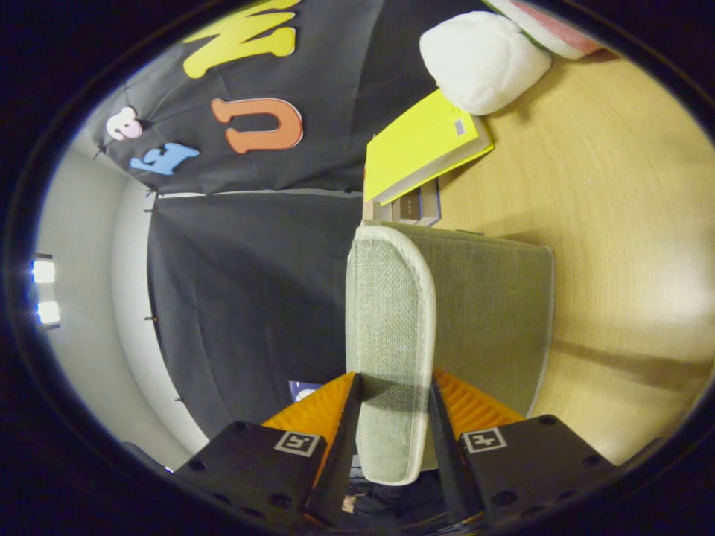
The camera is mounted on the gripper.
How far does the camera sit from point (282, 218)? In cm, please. 97.9 cm
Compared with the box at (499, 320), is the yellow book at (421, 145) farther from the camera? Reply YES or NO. YES
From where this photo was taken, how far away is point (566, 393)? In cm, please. 11.3 cm
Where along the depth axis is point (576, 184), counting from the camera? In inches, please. 5.0 in
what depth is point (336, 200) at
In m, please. 0.984 m
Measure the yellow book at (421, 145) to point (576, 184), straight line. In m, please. 0.245 m
